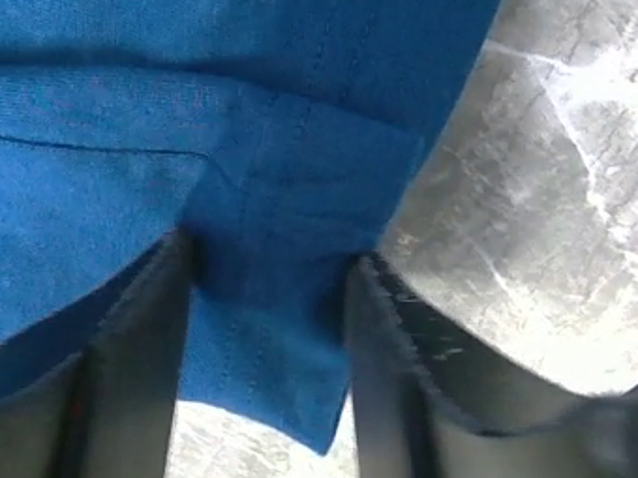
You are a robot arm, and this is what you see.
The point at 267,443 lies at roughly 19.4cm from the camera.
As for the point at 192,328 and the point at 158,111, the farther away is the point at 192,328.
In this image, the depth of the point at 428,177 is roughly 14.0cm.
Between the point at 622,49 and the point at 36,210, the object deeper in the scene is the point at 36,210.
